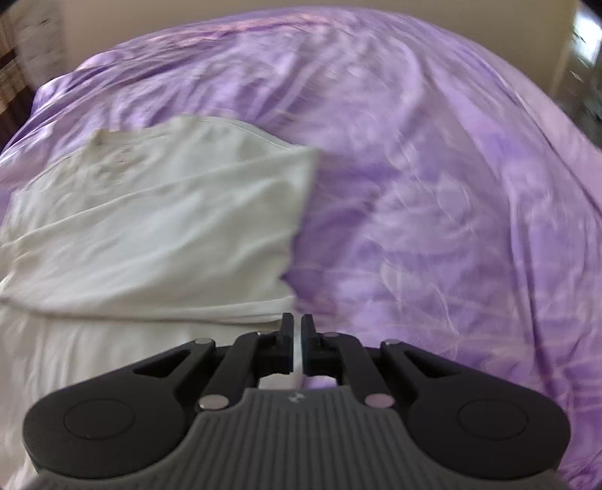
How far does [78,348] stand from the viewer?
189mm

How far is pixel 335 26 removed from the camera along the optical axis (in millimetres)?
593

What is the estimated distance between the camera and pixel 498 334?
6.82 inches

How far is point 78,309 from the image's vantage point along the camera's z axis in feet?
0.70

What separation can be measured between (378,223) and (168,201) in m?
0.21

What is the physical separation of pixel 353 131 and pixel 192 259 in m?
0.24

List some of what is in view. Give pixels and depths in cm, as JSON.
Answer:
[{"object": "bedspread", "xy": [451, 188], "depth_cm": 26.2}, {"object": "sweatshirt", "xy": [150, 225], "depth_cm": 26.0}]

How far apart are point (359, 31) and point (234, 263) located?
2.271ft

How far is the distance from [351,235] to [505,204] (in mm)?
193

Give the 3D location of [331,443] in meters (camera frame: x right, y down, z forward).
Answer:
(0.006, 0.035, 0.043)

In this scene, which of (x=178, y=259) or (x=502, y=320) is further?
(x=178, y=259)

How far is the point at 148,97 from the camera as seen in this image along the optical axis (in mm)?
406

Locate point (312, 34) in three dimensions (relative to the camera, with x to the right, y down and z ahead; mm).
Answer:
(35, -562, 561)

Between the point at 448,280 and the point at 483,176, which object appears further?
the point at 483,176

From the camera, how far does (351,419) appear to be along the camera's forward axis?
0.05m

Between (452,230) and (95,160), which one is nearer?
(452,230)

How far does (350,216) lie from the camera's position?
256 millimetres

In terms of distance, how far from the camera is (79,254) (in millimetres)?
249
